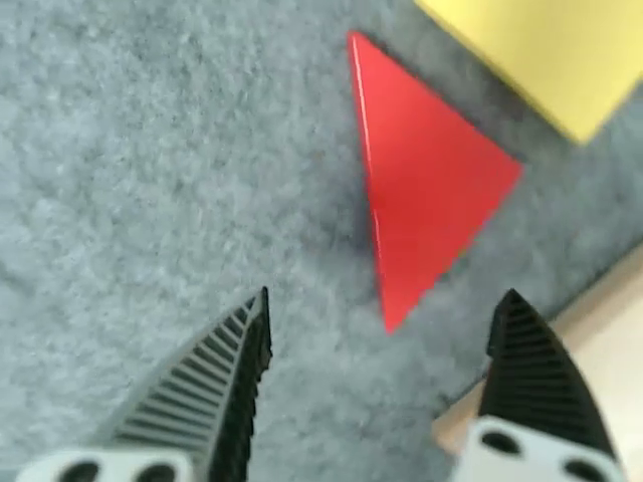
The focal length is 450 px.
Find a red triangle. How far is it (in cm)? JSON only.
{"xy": [440, 178], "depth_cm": 14.7}
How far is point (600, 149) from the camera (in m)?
0.15
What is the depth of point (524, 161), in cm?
15.4
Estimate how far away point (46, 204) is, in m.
0.15
